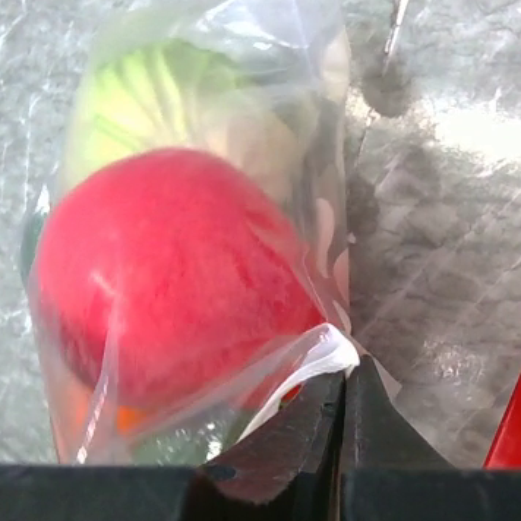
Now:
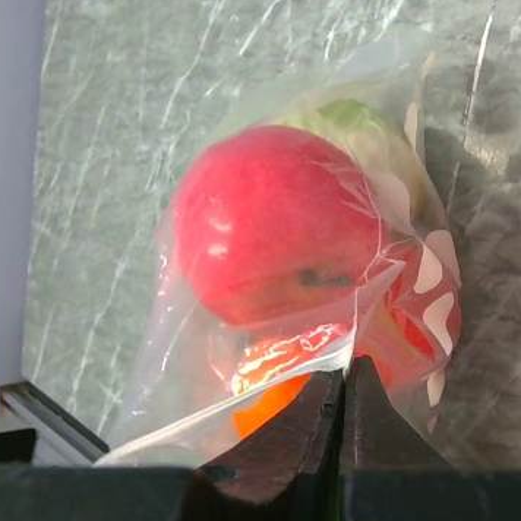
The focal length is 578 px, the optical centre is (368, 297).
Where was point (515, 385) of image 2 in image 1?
[418, 372]
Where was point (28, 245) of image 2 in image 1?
out of view
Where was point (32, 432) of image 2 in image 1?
out of view
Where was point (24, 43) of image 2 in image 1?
out of view
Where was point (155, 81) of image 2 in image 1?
out of view
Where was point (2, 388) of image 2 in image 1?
out of view
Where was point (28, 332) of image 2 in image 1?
out of view
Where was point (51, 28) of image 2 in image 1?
out of view
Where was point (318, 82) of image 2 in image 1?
out of view
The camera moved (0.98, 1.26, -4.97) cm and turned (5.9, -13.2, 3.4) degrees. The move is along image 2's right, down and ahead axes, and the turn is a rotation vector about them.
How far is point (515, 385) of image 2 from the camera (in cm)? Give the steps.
Same point in image 1: (418, 372)
Lens distortion: small
Corrected for the turn = (418, 372) rotated by (-5.9, 13.2, -3.4) degrees = (566, 432)
Shift in x = 566 − 515 = 51 px
Pixels from centre = 566 − 368 = 198 px
Depth = (focal length × move right − pixels from centre × move ahead) ÷ shift = (578 × 0.98 − 198 × (-4.97)) ÷ 51 = (566.44 − (-984.06)) ÷ 51 = 1550.5 ÷ 51 = 30.4 cm
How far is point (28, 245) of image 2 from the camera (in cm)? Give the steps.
Same point in image 1: out of view, so can't triangulate
Depth ≈ 63.5 cm
